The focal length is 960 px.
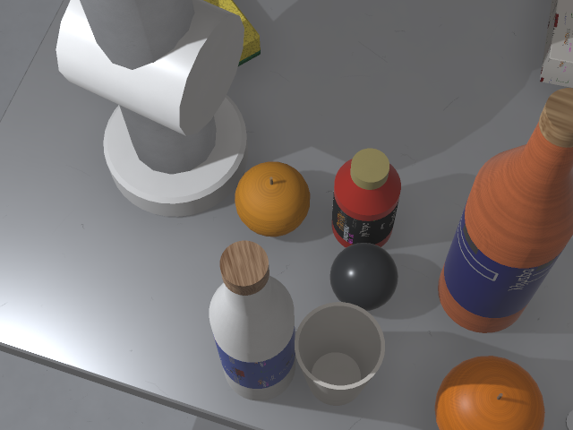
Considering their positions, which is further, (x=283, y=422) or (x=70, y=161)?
(x=70, y=161)

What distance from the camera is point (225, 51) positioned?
0.715 metres

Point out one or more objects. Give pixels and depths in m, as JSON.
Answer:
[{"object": "bottle", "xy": [252, 324], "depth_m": 0.635}]

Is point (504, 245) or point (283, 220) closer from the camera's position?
point (504, 245)

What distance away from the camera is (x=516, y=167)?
1.998ft

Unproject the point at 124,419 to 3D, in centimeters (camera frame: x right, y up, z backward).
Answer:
(-28.4, -36.0, -168.0)

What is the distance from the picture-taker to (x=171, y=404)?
79.7cm

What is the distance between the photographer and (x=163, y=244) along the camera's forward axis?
84.3 cm

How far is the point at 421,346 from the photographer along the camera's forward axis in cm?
80.1

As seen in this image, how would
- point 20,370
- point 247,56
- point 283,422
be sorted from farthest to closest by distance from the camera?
point 20,370
point 247,56
point 283,422

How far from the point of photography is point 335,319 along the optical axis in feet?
2.426

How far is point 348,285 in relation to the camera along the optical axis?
30.44 inches

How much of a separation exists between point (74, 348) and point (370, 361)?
0.250 meters

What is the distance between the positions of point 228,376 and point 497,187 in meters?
0.267

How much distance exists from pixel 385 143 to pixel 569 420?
11.45 inches

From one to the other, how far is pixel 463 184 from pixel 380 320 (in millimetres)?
150

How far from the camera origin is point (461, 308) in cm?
77.6

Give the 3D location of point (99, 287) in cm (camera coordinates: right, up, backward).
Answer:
(-16.2, -6.2, -82.7)
